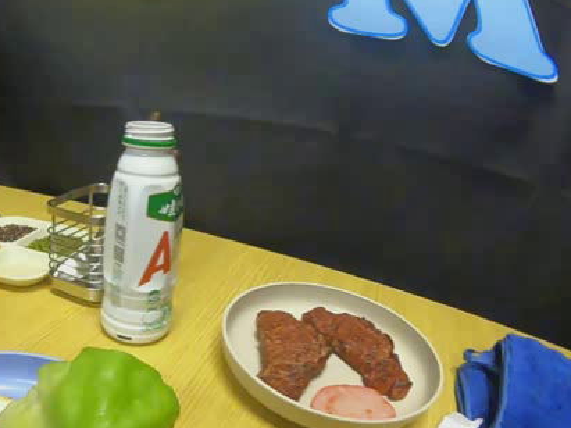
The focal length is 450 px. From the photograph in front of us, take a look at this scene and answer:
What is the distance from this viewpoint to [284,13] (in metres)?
0.63

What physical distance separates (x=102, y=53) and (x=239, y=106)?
25.0cm

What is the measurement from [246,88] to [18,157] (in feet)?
1.50

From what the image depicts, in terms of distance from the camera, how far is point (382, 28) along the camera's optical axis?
0.61m

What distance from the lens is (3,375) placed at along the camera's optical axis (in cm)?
27.0

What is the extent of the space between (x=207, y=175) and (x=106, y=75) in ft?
0.83

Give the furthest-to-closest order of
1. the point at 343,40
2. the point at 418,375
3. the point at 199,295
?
the point at 343,40 → the point at 199,295 → the point at 418,375

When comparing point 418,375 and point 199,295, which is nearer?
point 418,375

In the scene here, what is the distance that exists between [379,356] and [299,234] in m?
0.32

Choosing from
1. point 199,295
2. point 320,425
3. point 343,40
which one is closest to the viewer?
point 320,425

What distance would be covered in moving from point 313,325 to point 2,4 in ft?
2.69

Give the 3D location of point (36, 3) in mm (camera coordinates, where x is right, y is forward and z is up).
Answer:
(-376, 666, 466)

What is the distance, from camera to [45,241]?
0.53m

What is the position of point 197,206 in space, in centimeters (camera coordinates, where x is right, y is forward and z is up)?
(-13.8, 71.7, 1.3)

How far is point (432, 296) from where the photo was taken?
2.247 ft

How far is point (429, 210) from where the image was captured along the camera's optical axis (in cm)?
65.9

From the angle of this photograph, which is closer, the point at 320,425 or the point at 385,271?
the point at 320,425

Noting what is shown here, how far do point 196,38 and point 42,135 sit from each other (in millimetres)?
351

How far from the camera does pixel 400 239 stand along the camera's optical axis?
67.6cm

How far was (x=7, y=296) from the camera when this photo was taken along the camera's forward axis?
0.41m

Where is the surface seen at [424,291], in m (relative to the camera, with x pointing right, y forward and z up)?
(0.226, 0.685, -0.117)

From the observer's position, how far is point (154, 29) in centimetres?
65.8

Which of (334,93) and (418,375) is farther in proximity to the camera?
(334,93)
